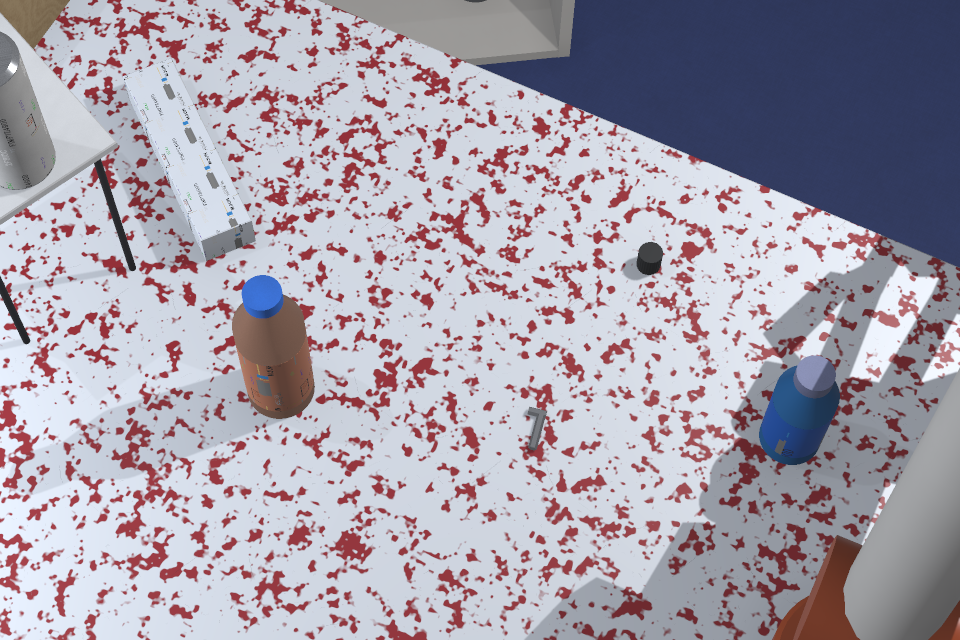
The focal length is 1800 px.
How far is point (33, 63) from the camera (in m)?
1.384
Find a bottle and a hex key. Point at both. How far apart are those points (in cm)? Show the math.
Bottle: pixel (273, 349), depth ~ 136.5 cm
Hex key: pixel (537, 426), depth ~ 146.5 cm
Offset in the image plane ~ 21.3 cm
Depth offset = 146.5 - 136.5 = 10.0 cm
Straight-line distance = sqrt(offset in the image plane**2 + depth offset**2) = sqrt(21.3**2 + 10.0**2) = 23.5 cm
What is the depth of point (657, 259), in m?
1.520
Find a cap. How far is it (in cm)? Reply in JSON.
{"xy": [649, 258], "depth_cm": 152.0}
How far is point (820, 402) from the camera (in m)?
1.374
